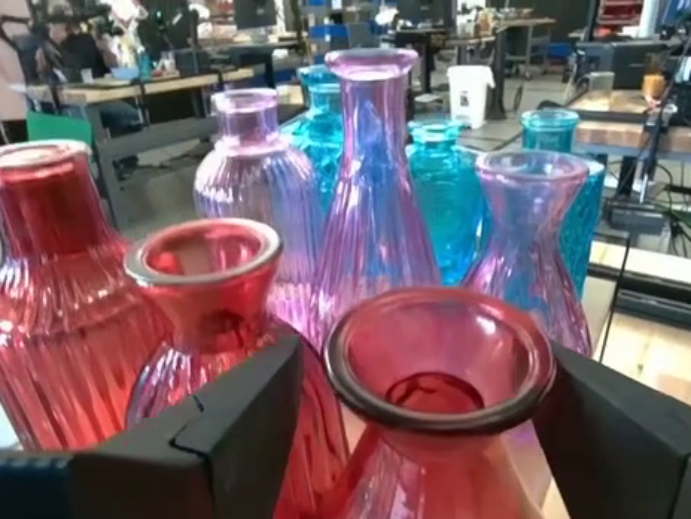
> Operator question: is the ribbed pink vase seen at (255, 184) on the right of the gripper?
No
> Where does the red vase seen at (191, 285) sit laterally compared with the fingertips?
48 mm left
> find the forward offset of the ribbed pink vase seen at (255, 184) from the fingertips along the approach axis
120 mm
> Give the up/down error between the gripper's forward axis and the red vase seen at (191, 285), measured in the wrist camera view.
19 mm up
